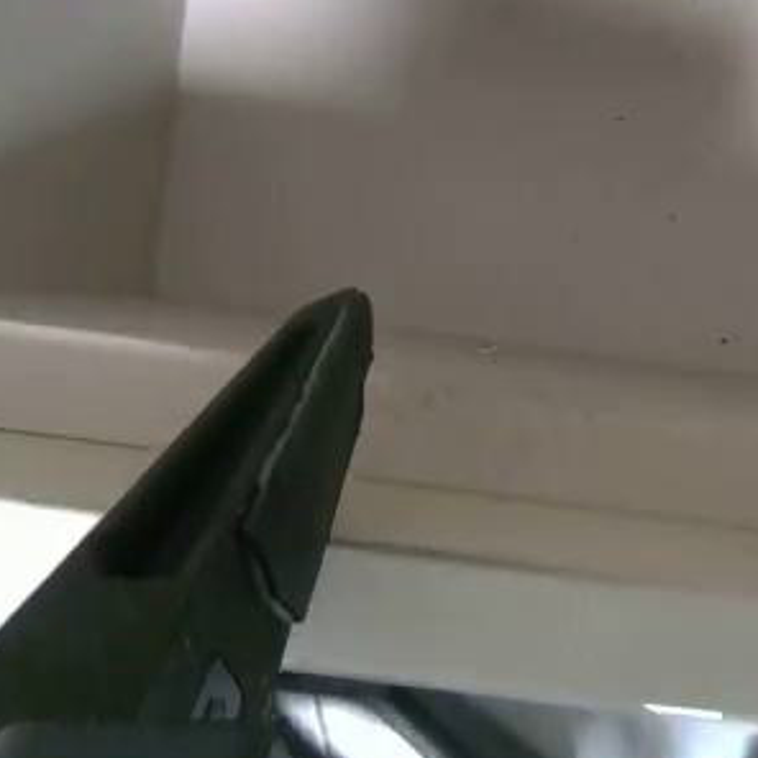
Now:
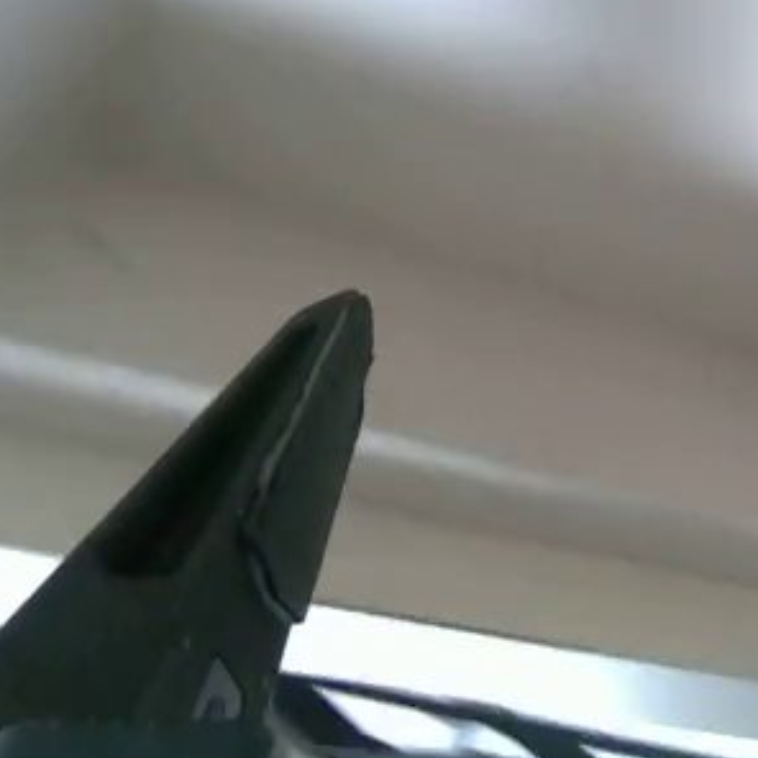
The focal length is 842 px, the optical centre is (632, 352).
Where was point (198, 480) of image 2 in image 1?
on the gripper
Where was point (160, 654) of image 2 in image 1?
on the gripper
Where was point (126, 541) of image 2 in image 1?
on the gripper
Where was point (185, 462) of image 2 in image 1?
on the gripper
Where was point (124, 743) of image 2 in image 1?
on the gripper
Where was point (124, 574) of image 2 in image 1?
on the gripper
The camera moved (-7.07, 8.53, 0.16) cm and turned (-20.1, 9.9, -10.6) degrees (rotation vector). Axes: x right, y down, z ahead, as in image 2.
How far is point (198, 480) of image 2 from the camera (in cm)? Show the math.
Same point in image 1: it moves with the camera, so can't triangulate
Depth ≈ 8.6 cm
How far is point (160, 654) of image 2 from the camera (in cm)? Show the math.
Same point in image 1: it moves with the camera, so can't triangulate
Depth ≈ 7.2 cm
